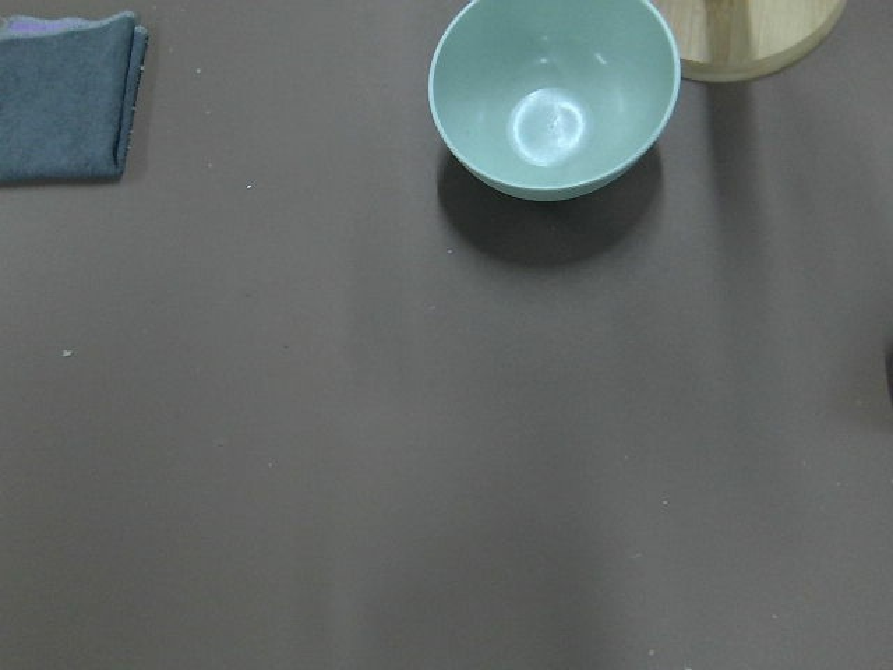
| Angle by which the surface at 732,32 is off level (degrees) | 1 |
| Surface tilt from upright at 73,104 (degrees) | 89 |
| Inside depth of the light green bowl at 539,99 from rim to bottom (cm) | 4.9 |
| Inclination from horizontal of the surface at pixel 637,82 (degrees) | 58 |
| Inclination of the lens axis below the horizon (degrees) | 74 |
